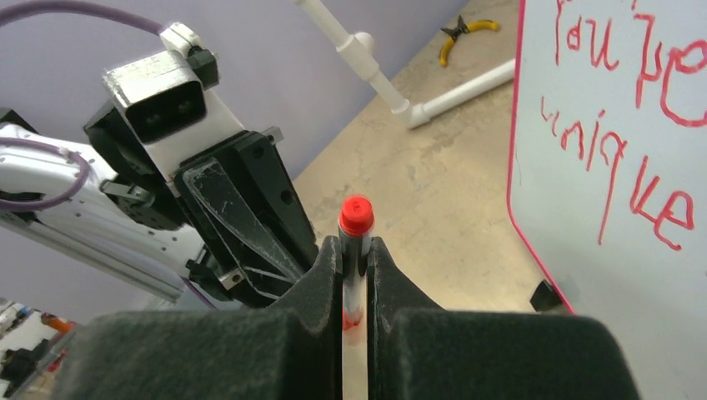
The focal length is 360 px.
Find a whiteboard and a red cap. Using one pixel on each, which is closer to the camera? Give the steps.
Whiteboard: at (607, 160), depth: about 20.8 cm
Red cap: at (357, 208), depth: about 11.2 cm
Comparison: 11.2 < 20.8
Closer: red cap
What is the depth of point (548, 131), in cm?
26.4
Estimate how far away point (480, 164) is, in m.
0.482
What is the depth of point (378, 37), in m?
0.766
